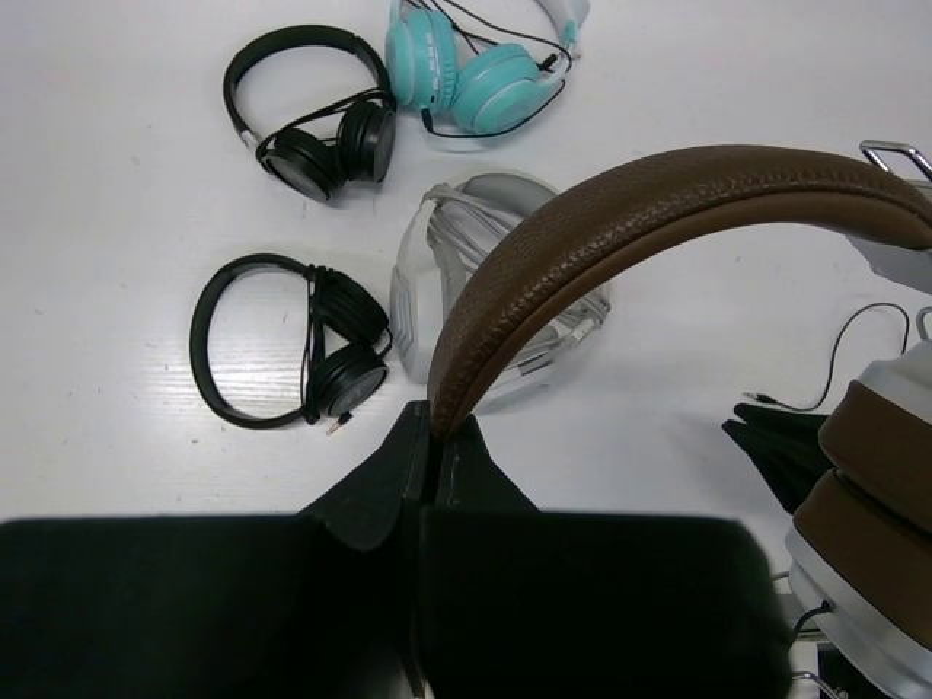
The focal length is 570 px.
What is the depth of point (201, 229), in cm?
51.2
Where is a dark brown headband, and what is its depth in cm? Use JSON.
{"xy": [664, 200], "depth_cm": 10.4}
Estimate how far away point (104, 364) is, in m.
0.488
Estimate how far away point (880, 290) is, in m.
0.620
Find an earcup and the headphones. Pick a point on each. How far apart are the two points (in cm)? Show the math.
Earcup: pixel (500, 93), depth ≈ 49.7 cm
Headphones: pixel (312, 166), depth ≈ 47.6 cm
Difference across the image ≈ 17.3 cm
Depth difference = 49.7 - 47.6 = 2.1 cm
Distance = √(difference across the image² + depth difference²) = √(17.3² + 2.1²) = 17.4 cm
